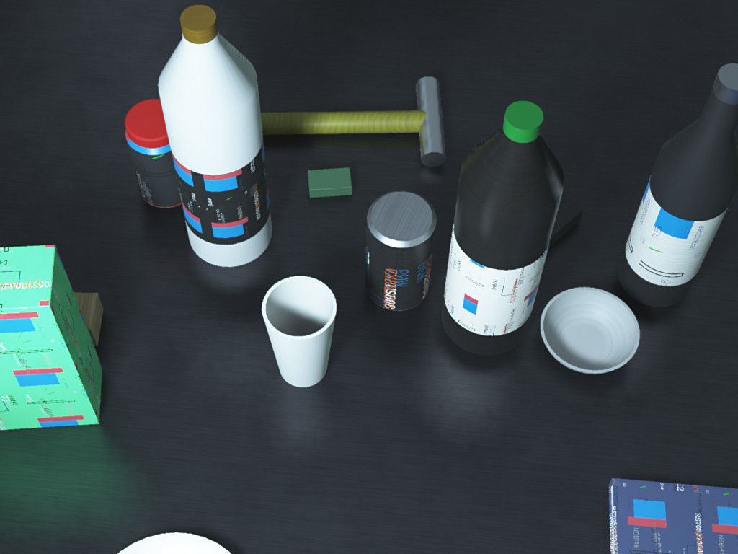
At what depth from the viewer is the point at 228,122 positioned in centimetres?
100.6

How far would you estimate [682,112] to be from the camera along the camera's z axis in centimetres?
131.6

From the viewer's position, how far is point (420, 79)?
1306 mm

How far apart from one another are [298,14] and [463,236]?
20.10 inches

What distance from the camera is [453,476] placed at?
42.07 inches

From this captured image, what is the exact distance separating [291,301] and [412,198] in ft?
0.498

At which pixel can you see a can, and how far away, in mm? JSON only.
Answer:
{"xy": [399, 249], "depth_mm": 1069}

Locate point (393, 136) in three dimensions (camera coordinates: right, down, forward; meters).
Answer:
(0.028, -0.158, 1.290)

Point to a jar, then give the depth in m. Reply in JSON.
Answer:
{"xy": [152, 154], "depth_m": 1.149}

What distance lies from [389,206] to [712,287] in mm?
360

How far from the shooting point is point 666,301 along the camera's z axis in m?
1.164

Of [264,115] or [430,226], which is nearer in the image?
[430,226]

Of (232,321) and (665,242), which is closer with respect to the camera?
(665,242)

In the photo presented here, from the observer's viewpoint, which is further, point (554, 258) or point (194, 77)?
point (554, 258)

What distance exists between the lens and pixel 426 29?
1.381 m

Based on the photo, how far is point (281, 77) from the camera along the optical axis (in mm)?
1336

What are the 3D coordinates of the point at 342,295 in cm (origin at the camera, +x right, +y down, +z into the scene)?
(-2.7, 1.9, 117.5)

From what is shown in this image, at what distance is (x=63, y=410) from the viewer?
1.064 meters

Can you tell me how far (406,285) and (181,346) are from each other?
23.2cm
